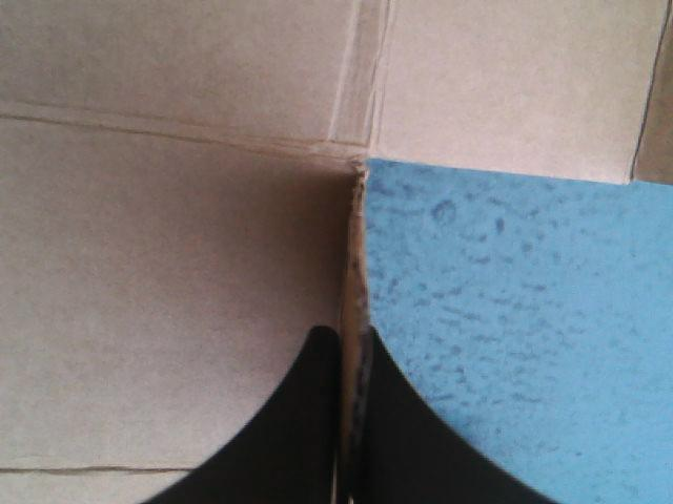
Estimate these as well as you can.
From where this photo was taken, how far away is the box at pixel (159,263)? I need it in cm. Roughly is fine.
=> 16cm
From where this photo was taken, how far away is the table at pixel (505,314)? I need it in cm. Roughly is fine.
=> 21cm
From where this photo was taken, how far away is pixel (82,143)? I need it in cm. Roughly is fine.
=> 15cm
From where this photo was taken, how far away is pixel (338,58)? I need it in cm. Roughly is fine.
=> 16cm
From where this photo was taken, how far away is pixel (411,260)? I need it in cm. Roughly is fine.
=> 19cm
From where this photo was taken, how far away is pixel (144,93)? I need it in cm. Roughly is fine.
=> 15cm
